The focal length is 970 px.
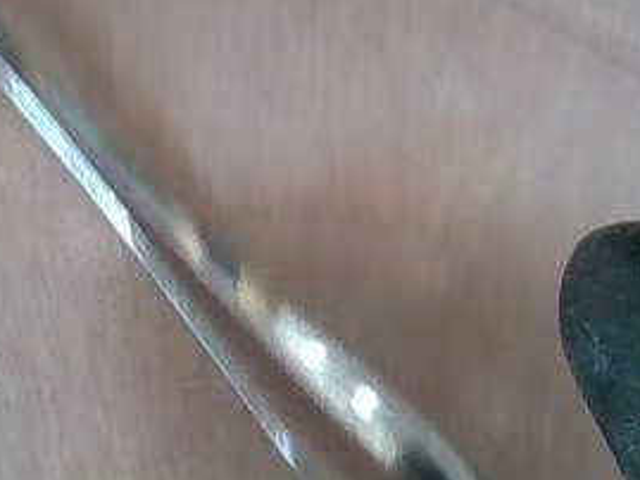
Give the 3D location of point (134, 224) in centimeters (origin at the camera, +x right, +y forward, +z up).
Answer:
(-2.9, 14.6, 0.2)

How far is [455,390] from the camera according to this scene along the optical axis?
146 mm

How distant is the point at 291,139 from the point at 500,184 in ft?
0.123

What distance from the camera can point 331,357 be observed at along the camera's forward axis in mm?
143

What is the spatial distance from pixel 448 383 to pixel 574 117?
65mm

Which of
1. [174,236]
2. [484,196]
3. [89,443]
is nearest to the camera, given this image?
[89,443]

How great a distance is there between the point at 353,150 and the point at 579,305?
0.072 metres

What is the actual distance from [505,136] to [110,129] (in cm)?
7.1

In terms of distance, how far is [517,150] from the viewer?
17.6cm

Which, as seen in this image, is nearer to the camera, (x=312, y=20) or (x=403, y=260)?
(x=403, y=260)

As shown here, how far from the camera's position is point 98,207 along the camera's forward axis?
0.146 metres

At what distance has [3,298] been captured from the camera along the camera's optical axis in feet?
0.438

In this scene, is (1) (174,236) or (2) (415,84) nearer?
(1) (174,236)

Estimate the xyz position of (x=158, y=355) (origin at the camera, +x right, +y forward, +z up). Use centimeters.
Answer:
(-2.3, 13.6, -1.6)

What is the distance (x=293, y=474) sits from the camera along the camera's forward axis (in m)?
0.132

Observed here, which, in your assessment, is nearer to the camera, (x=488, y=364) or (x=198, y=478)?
(x=198, y=478)

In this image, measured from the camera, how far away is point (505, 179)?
0.171m

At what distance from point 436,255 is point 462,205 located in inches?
0.48

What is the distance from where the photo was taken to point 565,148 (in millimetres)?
179

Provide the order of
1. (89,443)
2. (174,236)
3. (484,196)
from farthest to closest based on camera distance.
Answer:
(484,196), (174,236), (89,443)

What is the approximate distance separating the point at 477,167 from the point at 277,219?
39mm

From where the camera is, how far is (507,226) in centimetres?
16.6

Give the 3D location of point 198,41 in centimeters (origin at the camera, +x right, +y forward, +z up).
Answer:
(-2.2, 16.9, 3.5)
